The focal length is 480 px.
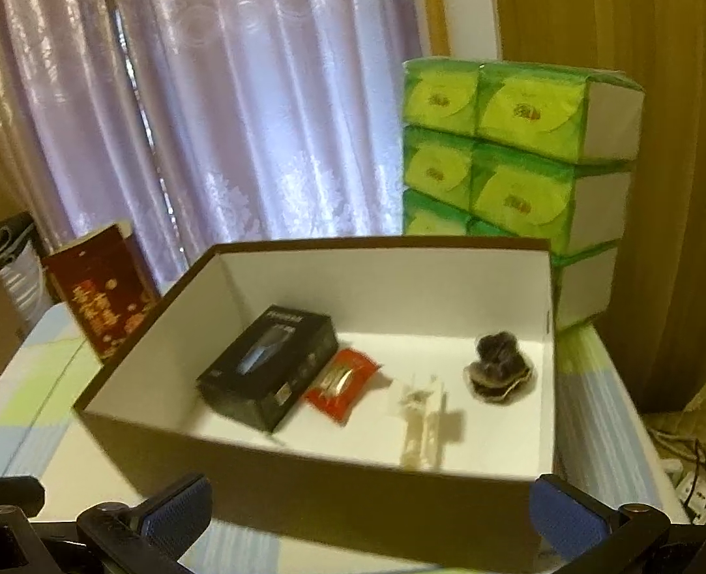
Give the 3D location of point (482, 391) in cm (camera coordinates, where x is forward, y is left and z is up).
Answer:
(38.7, -10.7, -8.5)

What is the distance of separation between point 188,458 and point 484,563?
0.658 ft

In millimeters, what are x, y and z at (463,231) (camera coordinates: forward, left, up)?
(500, -115, 59)

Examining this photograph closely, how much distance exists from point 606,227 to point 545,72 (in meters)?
0.152

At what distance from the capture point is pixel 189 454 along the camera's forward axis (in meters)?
0.279

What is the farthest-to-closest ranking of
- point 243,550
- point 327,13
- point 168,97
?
point 168,97 → point 327,13 → point 243,550

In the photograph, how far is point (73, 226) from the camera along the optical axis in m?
1.404

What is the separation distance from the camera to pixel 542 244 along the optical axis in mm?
379

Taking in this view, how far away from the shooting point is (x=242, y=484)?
28.0 centimetres

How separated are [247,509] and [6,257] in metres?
1.323

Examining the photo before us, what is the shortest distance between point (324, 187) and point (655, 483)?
122.8 cm

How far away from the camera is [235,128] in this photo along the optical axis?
1329 mm

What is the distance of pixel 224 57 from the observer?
1.221 metres

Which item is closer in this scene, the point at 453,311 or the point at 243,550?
the point at 243,550

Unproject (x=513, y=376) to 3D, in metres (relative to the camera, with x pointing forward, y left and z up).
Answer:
(0.375, -0.130, -0.070)

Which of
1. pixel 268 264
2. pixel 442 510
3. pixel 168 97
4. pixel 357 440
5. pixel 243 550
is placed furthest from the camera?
pixel 168 97

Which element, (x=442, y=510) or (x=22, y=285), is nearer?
(x=442, y=510)

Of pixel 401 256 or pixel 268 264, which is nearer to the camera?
pixel 401 256

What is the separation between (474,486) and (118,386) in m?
0.286

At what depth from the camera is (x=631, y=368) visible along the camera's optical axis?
0.756m

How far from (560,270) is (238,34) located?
1149mm

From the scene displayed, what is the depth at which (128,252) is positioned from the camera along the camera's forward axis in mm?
494

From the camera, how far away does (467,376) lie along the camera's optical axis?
419 mm
